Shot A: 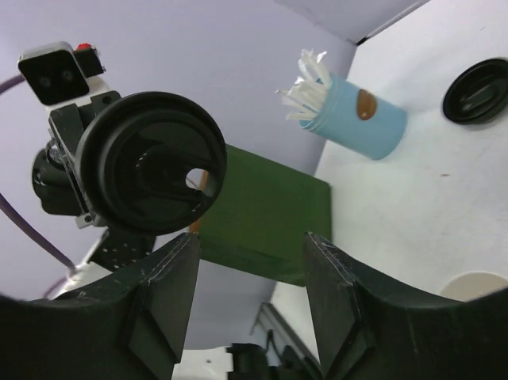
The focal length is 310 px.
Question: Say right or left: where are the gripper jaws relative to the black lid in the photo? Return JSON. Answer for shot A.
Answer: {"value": "left"}

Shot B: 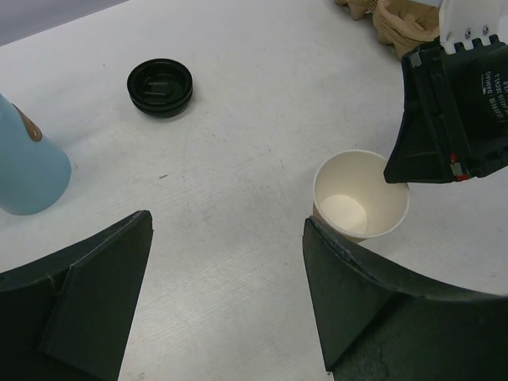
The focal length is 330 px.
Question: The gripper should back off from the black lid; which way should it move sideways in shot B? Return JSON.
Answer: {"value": "right"}

